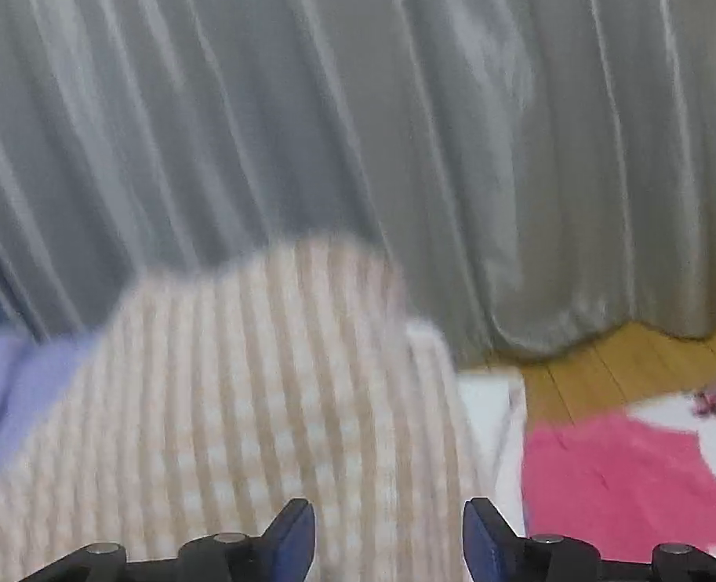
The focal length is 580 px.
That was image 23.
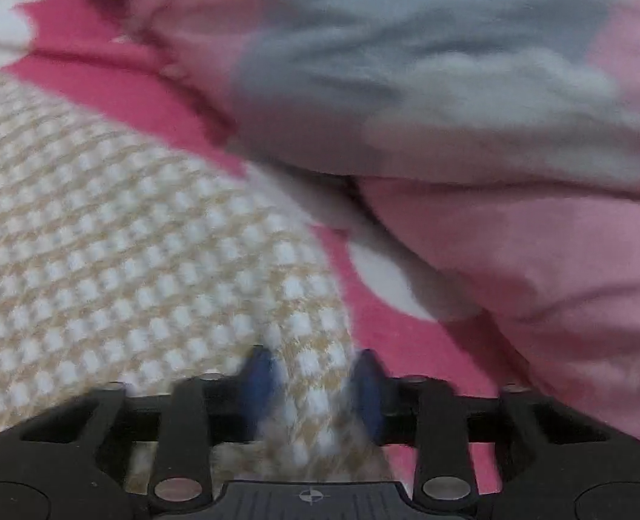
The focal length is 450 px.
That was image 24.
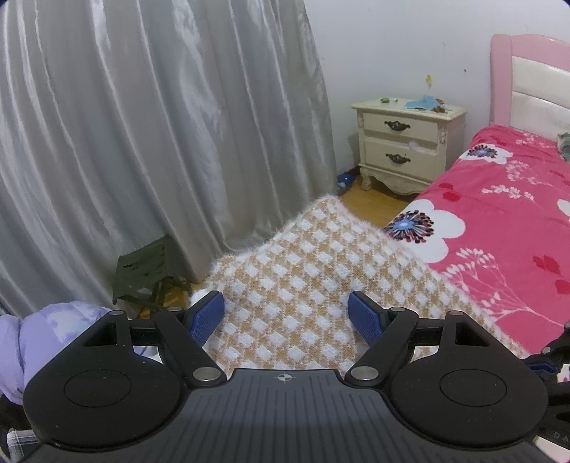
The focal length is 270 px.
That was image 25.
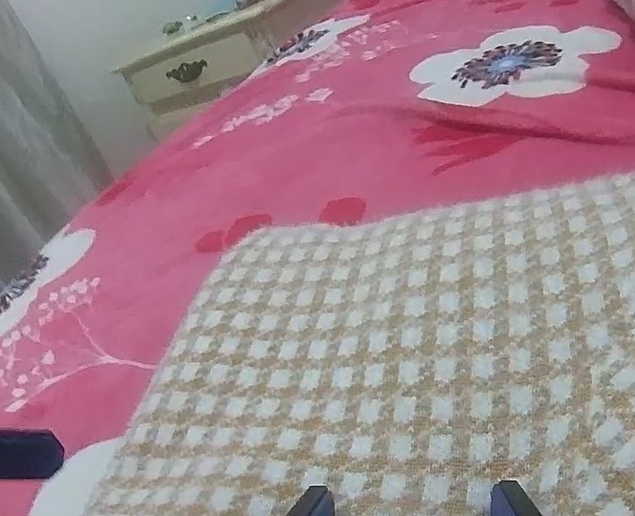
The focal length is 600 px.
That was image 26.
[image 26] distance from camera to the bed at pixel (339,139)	0.583 m
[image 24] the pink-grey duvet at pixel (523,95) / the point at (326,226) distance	0.138 m
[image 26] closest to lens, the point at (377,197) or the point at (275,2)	the point at (377,197)
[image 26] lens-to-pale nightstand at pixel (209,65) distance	1.368 m
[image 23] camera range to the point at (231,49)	1.031 m
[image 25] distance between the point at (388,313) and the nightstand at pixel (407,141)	1.256 m
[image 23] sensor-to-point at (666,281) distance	1.144 m
